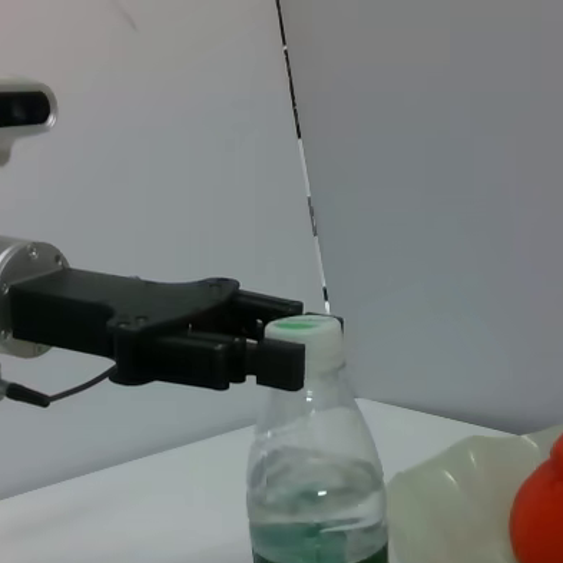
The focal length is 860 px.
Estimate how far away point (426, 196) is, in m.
0.787
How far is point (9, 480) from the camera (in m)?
0.811
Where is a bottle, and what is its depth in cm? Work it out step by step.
Pixel: (315, 479)
Opposite edges: (248, 506), (385, 499)
Size in the image = sqrt((385 - 248)^2 + (506 - 499)^2) = 137 px
Actual size ≈ 5.7 cm
Distance from the camera = focal length * actual size / size in the image = 860 * 5.7 / 137 = 35.8 cm
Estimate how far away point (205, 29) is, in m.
0.865
